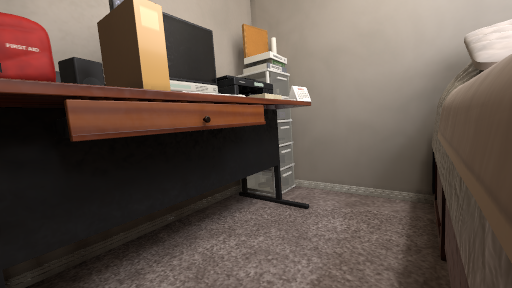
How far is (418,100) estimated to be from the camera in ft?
4.692

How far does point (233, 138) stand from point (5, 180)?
854 mm

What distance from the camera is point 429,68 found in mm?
1377

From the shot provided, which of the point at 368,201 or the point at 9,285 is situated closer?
the point at 9,285

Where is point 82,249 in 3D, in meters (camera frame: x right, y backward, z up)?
(-0.865, -1.080, -0.526)

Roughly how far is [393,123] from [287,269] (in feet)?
4.065

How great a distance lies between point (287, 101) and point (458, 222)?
3.034 ft

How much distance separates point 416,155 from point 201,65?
151.6 cm

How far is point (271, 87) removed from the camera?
1567 mm

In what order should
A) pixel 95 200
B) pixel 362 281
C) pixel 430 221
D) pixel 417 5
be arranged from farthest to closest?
1. pixel 417 5
2. pixel 430 221
3. pixel 362 281
4. pixel 95 200

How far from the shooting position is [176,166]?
0.941 metres

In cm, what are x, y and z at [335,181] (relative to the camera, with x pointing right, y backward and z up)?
(67.2, -183.2, -31.7)

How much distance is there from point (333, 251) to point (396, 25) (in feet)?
4.877

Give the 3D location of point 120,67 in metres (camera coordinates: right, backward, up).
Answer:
(-0.410, -0.656, 0.232)

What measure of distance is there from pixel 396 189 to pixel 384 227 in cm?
49.9

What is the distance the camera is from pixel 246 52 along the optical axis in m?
1.810

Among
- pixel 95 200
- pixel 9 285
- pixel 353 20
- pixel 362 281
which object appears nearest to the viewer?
pixel 95 200

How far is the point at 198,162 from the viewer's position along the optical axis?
103.4 cm

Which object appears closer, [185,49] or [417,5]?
[185,49]

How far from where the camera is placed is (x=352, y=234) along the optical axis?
115.1 cm

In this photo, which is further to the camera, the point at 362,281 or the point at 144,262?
the point at 144,262

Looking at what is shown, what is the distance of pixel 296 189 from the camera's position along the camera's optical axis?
1951 mm

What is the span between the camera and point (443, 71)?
133.9cm
